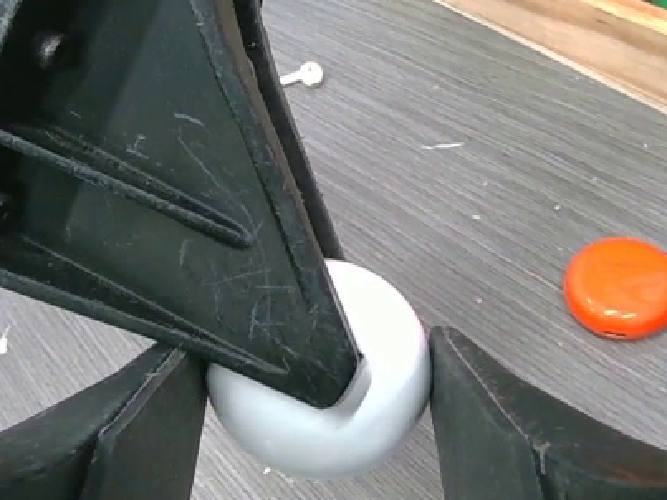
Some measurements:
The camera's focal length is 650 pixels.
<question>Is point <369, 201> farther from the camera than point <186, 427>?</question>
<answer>yes</answer>
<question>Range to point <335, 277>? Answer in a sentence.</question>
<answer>The z-distance from the camera to point <335, 277> is 13.6 centimeters.</answer>
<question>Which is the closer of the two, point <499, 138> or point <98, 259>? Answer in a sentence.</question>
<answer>Between point <499, 138> and point <98, 259>, the one more in the foreground is point <98, 259>.</answer>
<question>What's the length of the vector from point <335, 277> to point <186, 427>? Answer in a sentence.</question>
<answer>From point <335, 277> to point <186, 427> it is 4.2 centimeters.</answer>
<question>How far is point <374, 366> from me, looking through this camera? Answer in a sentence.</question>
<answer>Relative to the camera, point <374, 366> sits at a depth of 12.9 centimeters.</answer>
